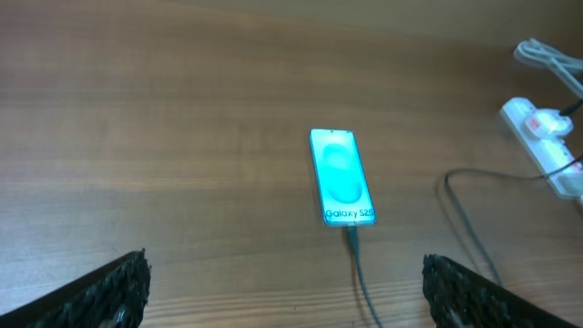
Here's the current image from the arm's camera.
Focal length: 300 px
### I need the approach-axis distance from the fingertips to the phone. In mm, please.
265 mm

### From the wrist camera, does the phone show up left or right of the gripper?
right

